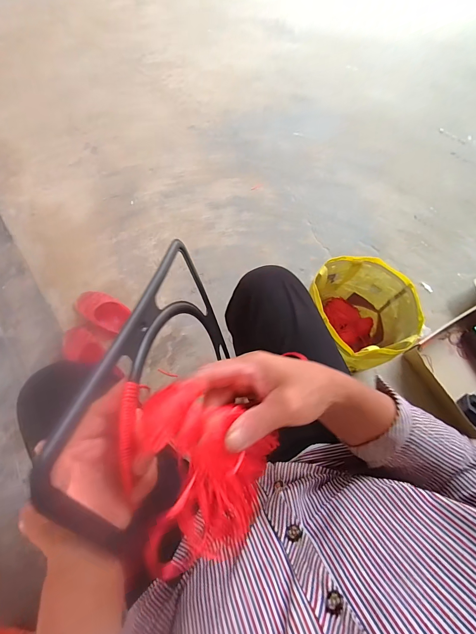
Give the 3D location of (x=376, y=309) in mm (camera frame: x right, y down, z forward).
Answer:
(370, -19, 836)

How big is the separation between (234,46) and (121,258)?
1.34 m

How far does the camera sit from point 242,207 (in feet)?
3.48

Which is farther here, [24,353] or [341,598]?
[24,353]

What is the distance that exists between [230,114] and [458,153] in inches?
33.90

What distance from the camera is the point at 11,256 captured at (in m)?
1.00

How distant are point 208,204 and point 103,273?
40.7cm

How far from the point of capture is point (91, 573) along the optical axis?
25.9cm

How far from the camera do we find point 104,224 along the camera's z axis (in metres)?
1.02

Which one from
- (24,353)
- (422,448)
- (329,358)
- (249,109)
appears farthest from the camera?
(249,109)

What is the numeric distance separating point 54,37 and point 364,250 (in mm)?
1715

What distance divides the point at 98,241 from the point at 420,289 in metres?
1.00

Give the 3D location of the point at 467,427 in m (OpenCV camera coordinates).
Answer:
(0.553, 0.266, 0.753)

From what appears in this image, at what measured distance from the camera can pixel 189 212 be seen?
1034 mm

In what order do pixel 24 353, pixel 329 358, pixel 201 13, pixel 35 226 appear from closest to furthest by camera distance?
pixel 329 358, pixel 24 353, pixel 35 226, pixel 201 13

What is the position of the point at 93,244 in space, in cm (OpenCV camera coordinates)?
(-45.7, -23.0, 98.8)

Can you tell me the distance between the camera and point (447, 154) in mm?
1154

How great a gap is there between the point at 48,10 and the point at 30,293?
151.1 centimetres

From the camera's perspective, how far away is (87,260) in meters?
0.97

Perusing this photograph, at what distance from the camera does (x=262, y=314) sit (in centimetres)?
50.8

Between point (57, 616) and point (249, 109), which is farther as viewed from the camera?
point (249, 109)

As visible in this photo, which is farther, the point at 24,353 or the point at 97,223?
the point at 97,223

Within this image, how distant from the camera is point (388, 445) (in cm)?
32.1
